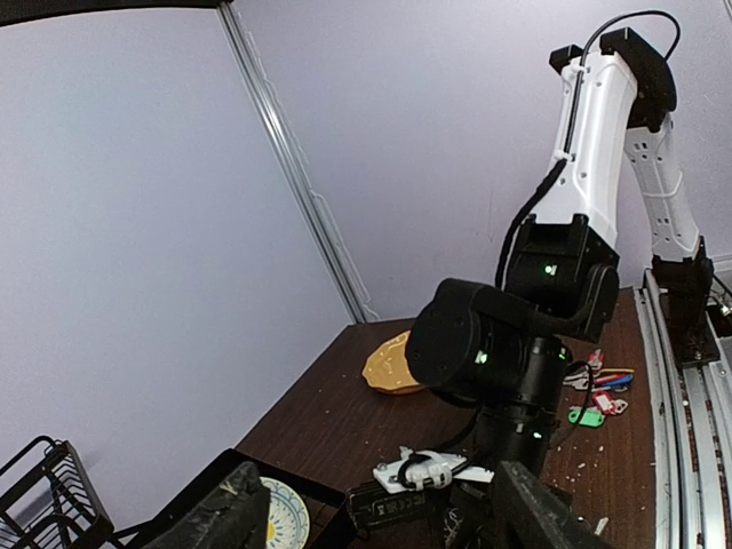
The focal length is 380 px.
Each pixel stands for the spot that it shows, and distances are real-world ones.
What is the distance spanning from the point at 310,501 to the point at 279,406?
1.088 feet

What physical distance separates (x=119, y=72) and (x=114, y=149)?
0.579ft

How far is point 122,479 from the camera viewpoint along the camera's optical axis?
488 millimetres

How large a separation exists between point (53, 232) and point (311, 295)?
60.8 cm

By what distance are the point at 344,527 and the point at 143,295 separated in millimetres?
505

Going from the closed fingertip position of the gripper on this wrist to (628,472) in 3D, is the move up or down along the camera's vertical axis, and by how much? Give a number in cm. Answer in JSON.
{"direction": "down", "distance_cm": 15.2}

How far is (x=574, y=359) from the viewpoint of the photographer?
53.7cm

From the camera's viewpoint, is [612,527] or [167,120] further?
[167,120]

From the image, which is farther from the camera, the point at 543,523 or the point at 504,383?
the point at 504,383

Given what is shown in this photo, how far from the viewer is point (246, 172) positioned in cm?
82.8

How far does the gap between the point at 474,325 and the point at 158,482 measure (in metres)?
0.637

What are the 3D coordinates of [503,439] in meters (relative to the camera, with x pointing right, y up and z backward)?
(0.081, -0.098, -0.223)

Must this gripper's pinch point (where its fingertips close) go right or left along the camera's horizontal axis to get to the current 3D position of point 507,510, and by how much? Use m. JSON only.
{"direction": "right", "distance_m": 0.032}

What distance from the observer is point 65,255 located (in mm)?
483

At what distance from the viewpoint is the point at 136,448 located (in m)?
0.524

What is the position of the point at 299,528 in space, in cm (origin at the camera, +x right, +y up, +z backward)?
(-9.4, -29.4, -39.6)

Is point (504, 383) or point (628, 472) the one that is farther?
point (628, 472)

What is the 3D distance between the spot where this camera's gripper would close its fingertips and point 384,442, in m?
0.496

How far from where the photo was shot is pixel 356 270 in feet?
3.308

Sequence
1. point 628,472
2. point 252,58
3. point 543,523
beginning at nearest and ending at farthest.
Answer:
point 543,523 → point 628,472 → point 252,58

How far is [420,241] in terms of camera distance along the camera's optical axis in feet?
2.890

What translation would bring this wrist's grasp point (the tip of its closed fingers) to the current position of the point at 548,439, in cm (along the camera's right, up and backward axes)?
(11.5, -5.2, -13.5)

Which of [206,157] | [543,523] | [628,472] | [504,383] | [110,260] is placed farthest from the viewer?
[206,157]

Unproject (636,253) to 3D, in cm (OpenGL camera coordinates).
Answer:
(49.7, 6.2, -62.2)

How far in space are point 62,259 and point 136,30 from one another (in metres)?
0.523

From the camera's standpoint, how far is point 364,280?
1012 millimetres

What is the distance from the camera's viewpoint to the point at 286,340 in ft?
2.797
